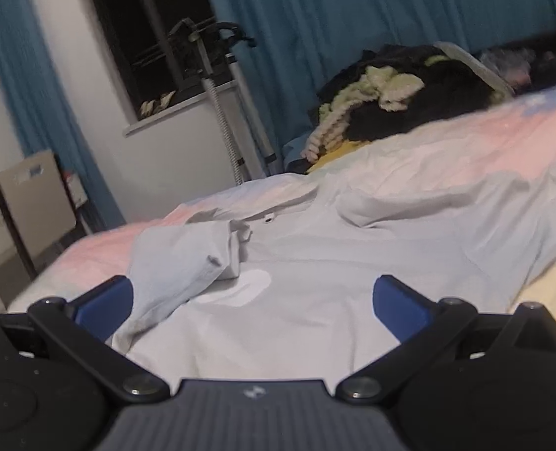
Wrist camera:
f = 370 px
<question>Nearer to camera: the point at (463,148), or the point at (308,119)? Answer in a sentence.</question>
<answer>The point at (463,148) is closer to the camera.</answer>
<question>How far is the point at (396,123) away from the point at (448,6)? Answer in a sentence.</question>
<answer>It's about 0.73 m.</answer>
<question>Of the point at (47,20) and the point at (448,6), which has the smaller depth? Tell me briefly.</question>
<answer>The point at (448,6).</answer>
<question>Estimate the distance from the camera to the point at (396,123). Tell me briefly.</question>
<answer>1.13 m.</answer>
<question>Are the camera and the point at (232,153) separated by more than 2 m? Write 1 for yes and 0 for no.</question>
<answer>0</answer>
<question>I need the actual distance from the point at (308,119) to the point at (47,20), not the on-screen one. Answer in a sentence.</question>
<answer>My estimate is 1.57 m.</answer>
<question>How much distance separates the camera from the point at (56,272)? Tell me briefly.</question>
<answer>0.64 m from the camera.</answer>
